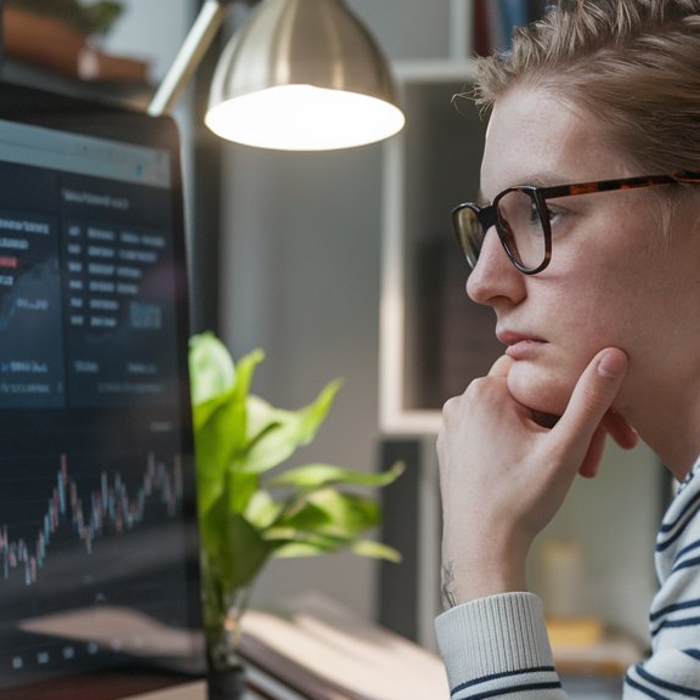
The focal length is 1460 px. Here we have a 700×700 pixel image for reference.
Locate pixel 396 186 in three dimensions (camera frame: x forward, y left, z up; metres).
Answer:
(2.13, -0.07, 0.24)

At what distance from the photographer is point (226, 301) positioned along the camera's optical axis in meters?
2.44

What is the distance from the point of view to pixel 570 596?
227 cm

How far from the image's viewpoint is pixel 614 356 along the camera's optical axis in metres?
0.93

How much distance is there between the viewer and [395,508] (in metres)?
2.34

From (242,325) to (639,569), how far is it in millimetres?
757

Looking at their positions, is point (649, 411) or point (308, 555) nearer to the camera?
point (649, 411)

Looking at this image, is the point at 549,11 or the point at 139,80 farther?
the point at 139,80

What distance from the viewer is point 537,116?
3.09 ft

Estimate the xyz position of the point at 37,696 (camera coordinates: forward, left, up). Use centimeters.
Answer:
(100, 22, -24)

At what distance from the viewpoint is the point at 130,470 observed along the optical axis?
113 centimetres

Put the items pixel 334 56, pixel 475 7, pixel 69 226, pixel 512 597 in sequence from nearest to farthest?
pixel 512 597, pixel 69 226, pixel 334 56, pixel 475 7

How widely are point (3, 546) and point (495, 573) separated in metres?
0.34

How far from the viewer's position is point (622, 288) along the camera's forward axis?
92 cm

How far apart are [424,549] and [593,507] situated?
0.95 ft

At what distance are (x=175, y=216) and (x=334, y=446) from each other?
1.21 metres

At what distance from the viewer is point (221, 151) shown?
243cm

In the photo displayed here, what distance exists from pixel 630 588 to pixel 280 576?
568mm

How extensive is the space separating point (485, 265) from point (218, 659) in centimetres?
61

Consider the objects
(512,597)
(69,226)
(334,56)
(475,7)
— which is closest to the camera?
(512,597)

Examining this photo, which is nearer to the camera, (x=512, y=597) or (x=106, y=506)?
(x=512, y=597)

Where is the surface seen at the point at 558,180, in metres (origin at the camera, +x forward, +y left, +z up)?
(0.92, -0.13, 0.11)

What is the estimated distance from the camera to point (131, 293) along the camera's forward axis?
1.15 metres
